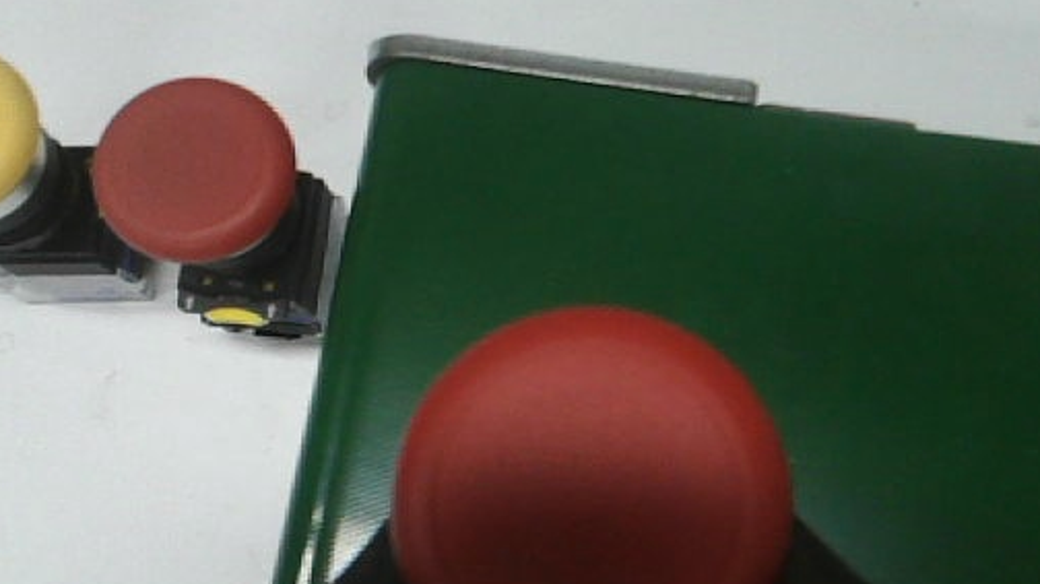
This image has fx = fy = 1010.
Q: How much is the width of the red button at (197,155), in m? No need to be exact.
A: 0.04 meters
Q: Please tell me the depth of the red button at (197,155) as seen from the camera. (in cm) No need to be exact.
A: 19 centimeters
